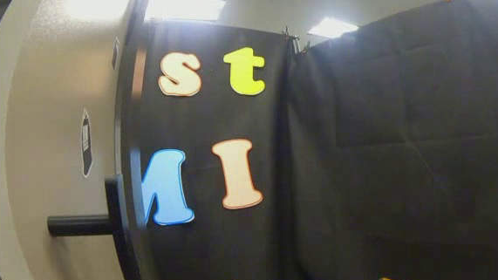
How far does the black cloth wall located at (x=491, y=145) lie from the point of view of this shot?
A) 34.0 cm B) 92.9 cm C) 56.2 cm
C
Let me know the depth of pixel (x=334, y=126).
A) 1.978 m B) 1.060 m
B
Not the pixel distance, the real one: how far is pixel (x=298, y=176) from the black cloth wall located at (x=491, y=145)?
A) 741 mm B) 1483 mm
A
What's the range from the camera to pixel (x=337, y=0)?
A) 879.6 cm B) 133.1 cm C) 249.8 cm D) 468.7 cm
C
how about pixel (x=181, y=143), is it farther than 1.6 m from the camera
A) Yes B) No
B
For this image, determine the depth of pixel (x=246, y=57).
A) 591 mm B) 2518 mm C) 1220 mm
C
